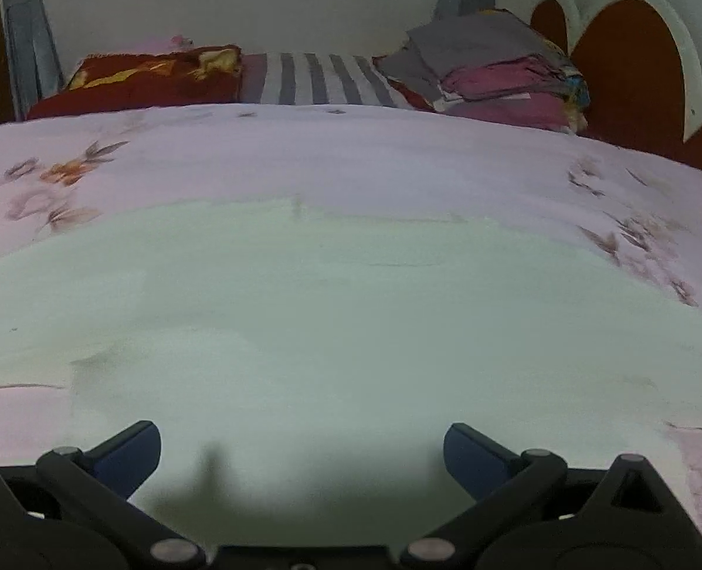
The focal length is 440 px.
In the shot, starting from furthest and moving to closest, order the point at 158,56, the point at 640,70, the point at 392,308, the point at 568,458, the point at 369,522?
the point at 158,56, the point at 640,70, the point at 392,308, the point at 568,458, the point at 369,522

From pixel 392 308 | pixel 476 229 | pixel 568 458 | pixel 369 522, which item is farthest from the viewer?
pixel 476 229

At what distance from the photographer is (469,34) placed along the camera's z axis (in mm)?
1323

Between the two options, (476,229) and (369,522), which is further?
(476,229)

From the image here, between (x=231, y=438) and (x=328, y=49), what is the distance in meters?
1.828

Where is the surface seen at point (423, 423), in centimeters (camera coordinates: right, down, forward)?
(3.8, 6.9, 21.0)

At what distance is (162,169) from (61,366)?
211mm

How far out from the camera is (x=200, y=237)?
29.0cm

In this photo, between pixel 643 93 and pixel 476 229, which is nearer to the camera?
pixel 476 229

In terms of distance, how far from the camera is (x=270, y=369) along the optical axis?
0.221 m

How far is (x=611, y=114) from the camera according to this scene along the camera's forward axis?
1.185 m

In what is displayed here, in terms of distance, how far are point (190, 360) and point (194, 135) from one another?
0.273 meters

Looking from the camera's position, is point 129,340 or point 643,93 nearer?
point 129,340

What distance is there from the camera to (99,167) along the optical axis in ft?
1.131

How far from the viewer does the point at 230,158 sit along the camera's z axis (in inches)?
14.66

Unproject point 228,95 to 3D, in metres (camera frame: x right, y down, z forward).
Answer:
(-0.308, -0.503, 1.037)

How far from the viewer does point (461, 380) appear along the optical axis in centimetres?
23.2

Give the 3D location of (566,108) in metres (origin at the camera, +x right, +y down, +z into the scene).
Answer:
(0.706, -0.578, 1.209)

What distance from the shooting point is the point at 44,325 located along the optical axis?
0.218 metres

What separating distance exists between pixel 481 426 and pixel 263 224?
200 millimetres

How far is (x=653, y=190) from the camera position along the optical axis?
485mm

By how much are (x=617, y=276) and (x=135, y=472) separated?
37.3 cm

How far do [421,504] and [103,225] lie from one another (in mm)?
286
